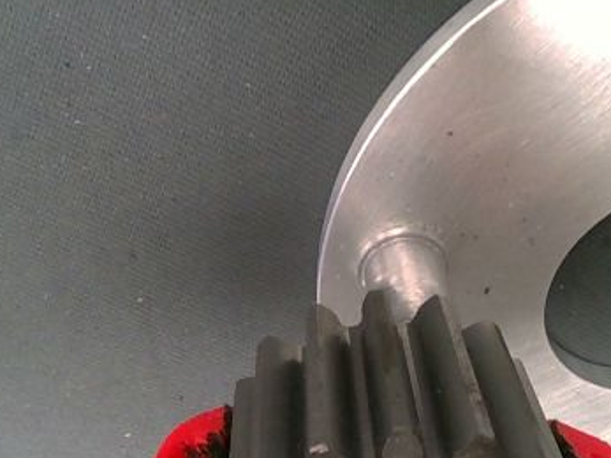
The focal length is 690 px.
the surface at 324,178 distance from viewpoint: 12 centimetres
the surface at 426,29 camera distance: 11 centimetres
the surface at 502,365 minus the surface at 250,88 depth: -3 centimetres
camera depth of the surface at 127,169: 12 centimetres
